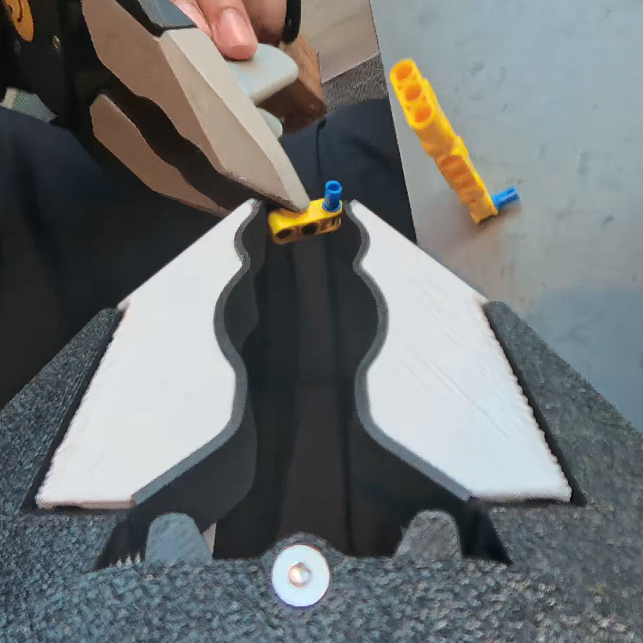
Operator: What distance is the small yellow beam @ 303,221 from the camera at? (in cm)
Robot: 14.4 centimetres
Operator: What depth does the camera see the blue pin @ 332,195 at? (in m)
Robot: 0.140 metres
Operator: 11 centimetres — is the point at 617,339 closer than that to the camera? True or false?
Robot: False
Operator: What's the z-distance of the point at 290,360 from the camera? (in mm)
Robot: 293 millimetres
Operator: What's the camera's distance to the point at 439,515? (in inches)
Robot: 2.5 inches
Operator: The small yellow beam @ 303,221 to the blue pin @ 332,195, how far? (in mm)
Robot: 11 millimetres
